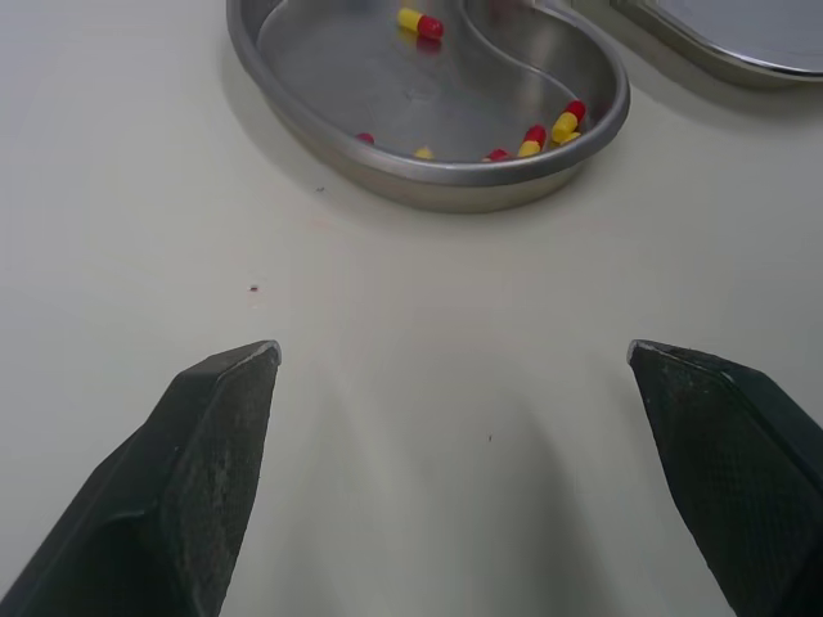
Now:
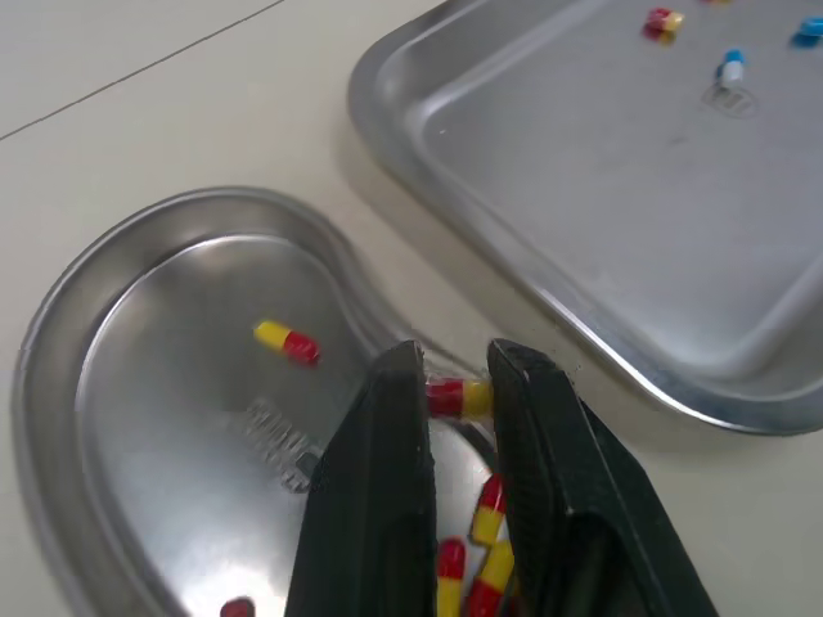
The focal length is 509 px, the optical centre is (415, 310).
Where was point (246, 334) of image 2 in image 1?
[386, 14]
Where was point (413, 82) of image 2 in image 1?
out of view
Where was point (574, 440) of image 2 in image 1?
on the gripper
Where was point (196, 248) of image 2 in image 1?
out of view
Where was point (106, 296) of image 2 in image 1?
out of view
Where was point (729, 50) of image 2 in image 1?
out of view
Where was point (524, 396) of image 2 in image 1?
on the gripper
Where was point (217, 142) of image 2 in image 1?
out of view
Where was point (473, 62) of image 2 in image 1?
out of view
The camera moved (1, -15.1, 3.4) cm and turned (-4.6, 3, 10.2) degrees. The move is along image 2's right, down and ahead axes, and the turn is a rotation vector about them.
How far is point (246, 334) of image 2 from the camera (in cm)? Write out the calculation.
In image 1: (386, 14)
Lens distortion: small
Corrected for the turn = (386, 14) rotated by (4.6, -3, -10.2) degrees = (298, -33)
Parallax in y = -33 − 334 = -367 px
Pixels from centre = -33 − 310 = -343 px
Depth = (focal length × move down − pixels from centre × move ahead) ÷ parallax = (509 × (-15.1) − (-343) × 3.4) ÷ (-367) = (-7685.9 − (-1166.2)) ÷ (-367) = -6519.7 ÷ (-367) = 17.8 cm
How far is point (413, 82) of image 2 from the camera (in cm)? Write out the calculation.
In image 1: out of view, so can't triangulate
Depth ≈ 22.8 cm
